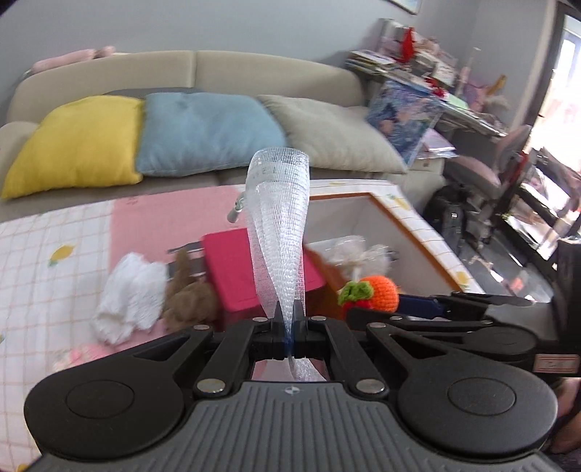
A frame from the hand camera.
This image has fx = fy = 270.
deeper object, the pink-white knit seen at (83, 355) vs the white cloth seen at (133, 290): white cloth
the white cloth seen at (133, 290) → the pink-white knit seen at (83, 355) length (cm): 12.0
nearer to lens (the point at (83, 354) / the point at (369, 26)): point at (83, 354)
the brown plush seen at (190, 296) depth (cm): 26.8
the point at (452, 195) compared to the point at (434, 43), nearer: point at (452, 195)
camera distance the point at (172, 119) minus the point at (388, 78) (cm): -57.9
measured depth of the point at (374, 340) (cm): 8.7
